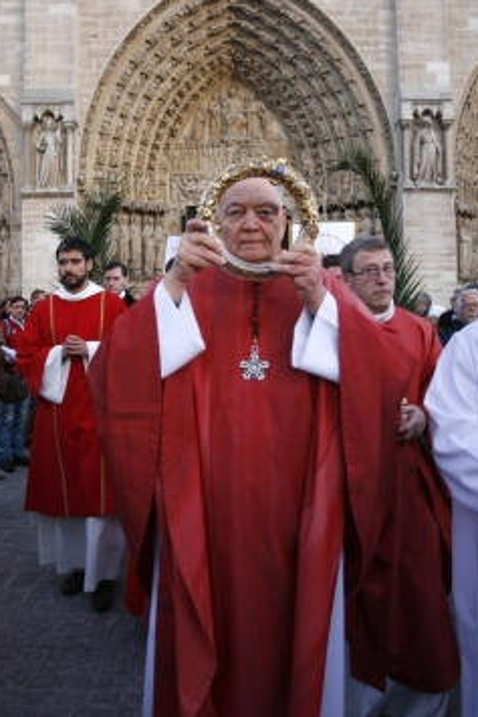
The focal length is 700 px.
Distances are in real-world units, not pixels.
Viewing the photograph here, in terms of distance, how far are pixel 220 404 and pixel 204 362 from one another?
14cm

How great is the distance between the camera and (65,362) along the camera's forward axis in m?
4.64

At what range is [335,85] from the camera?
43.7 feet

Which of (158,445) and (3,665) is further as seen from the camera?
(3,665)

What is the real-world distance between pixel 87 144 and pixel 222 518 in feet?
39.6

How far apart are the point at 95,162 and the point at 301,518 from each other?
479 inches

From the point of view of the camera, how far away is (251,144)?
569 inches

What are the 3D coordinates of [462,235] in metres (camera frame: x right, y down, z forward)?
(4.49, -2.50, 14.11)

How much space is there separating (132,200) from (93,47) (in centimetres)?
300

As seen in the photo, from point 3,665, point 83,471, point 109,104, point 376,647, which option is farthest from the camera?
point 109,104

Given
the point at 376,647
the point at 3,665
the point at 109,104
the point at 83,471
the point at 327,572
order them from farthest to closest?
1. the point at 109,104
2. the point at 83,471
3. the point at 3,665
4. the point at 376,647
5. the point at 327,572

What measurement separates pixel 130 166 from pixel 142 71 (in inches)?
73.9

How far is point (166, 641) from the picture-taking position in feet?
6.90

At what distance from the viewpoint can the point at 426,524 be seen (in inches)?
117

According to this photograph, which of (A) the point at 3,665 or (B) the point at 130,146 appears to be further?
(B) the point at 130,146

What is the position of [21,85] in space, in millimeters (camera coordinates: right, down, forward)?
(-4179, -5218, 12848)

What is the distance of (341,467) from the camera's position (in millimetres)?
2070

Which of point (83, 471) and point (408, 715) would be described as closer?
point (408, 715)

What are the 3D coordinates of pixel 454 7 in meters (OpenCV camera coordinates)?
(4.23, -6.88, 13.24)

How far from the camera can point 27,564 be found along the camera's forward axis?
519cm

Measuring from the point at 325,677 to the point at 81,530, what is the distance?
10.2 feet

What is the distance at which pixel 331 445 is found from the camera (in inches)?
81.4

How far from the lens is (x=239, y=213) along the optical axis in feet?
6.70
